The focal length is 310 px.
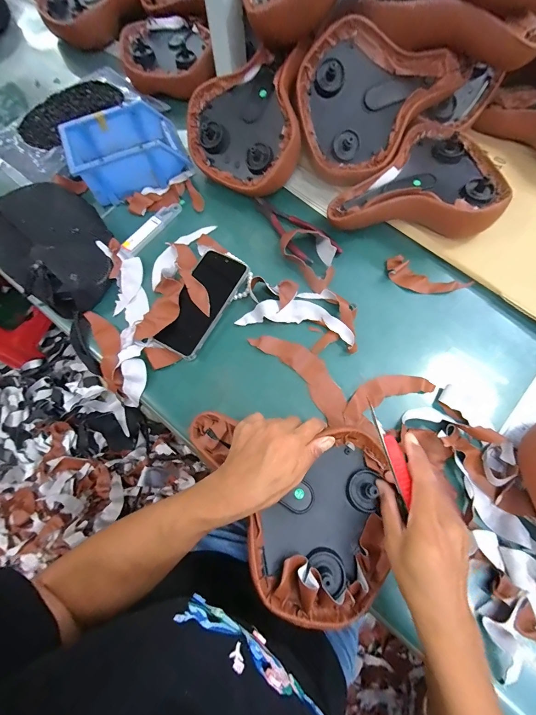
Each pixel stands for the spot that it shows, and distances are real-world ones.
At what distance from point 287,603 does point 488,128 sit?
0.75 meters

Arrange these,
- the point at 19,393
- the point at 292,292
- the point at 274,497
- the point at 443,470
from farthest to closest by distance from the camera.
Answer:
the point at 19,393, the point at 292,292, the point at 443,470, the point at 274,497

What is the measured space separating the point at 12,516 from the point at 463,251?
1155 mm

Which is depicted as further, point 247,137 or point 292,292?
point 247,137

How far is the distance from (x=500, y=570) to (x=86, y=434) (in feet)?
3.15

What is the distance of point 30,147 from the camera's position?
570 millimetres

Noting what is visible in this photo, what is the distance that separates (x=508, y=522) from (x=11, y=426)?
1.34 m

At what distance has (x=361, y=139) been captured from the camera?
0.48m

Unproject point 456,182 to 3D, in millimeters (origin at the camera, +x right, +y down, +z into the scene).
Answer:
(283, -263, 461)

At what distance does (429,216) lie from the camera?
439 mm

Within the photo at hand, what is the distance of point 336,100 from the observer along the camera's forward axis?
0.46 m

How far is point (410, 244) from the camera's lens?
473mm

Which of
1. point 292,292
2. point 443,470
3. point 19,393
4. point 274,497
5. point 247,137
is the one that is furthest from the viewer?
point 19,393

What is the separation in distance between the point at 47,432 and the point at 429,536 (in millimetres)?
1039

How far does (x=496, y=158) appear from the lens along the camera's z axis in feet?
1.74

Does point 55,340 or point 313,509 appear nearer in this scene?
point 313,509

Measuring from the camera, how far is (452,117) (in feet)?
1.69

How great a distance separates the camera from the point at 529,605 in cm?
31.3

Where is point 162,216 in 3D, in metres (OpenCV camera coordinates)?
(-0.175, -0.235, 0.511)

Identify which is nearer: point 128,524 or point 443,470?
point 128,524

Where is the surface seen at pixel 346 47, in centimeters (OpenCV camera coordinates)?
(10.9, -42.9, 42.5)

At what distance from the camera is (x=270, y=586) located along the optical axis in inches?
11.33

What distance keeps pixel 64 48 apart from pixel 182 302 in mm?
829
